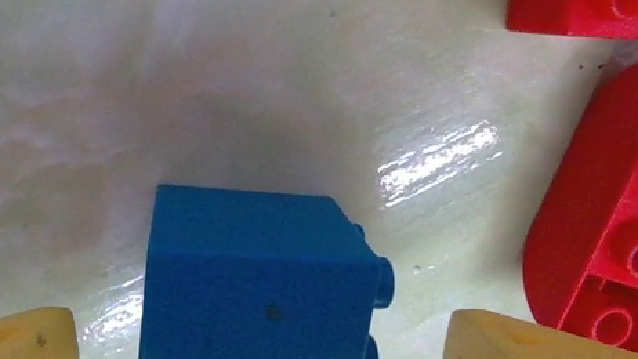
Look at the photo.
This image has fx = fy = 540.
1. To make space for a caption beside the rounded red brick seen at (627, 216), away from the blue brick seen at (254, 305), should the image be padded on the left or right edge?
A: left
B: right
B
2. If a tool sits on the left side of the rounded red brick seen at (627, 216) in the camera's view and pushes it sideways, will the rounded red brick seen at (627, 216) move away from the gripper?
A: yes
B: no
A
